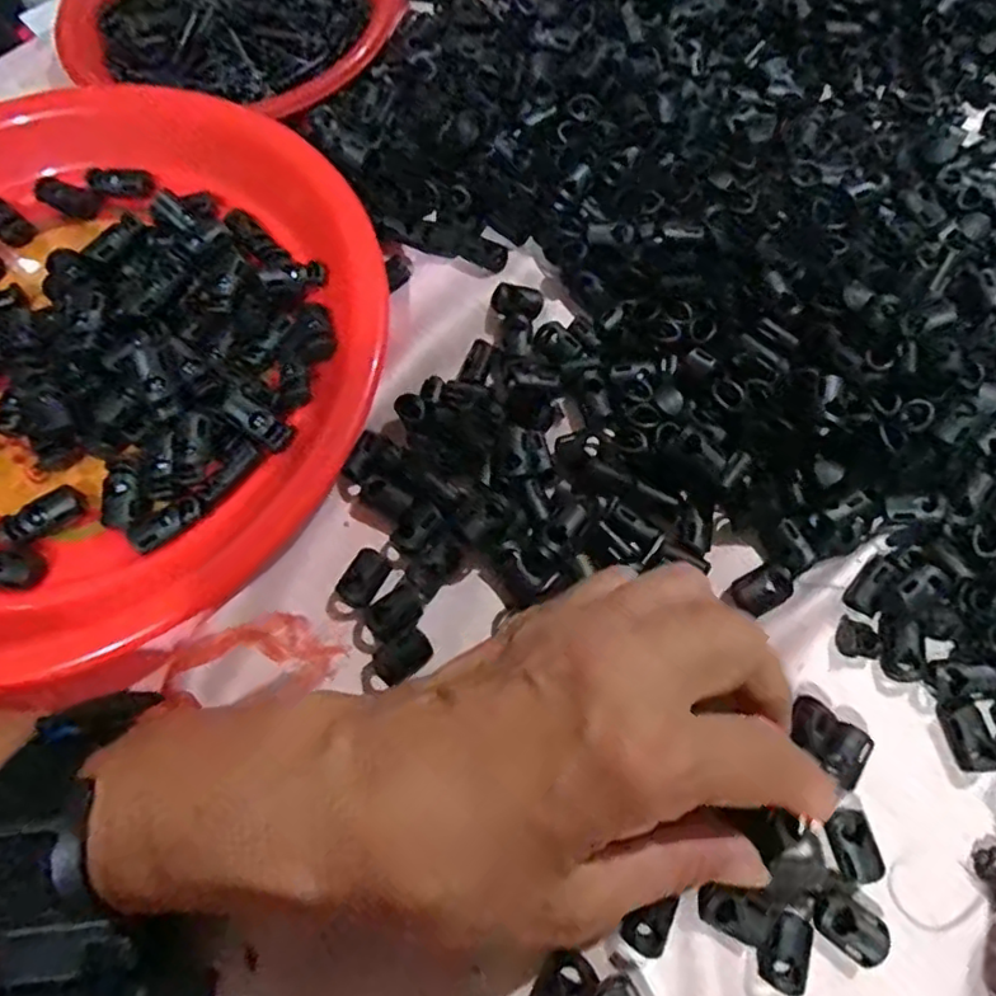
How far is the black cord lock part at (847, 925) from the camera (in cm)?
21.5
